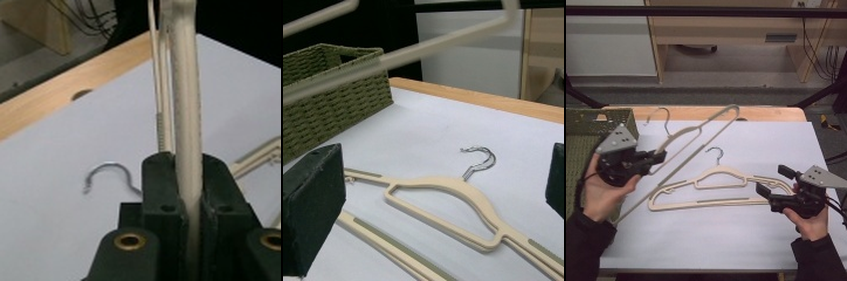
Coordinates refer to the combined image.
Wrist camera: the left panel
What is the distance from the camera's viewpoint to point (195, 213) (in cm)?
8.3

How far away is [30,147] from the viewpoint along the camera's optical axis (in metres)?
0.46

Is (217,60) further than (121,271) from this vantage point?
Yes

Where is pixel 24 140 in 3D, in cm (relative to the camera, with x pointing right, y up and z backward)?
(-14.6, 0.0, -46.9)

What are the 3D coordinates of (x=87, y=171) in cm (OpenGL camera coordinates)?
(-6.1, -3.6, -43.0)

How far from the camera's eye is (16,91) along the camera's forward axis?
1601 millimetres

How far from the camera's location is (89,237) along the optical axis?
0.36m

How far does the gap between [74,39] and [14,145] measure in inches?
61.19

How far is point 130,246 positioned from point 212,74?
54.1 centimetres

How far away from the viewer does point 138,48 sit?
0.68m

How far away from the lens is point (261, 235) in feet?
0.23

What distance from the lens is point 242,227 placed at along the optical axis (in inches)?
2.94

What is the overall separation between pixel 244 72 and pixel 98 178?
30.9 cm

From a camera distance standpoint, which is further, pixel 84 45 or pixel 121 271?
pixel 84 45

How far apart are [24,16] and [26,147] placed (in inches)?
63.62

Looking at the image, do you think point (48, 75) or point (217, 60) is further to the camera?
point (48, 75)

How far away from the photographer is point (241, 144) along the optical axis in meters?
0.47
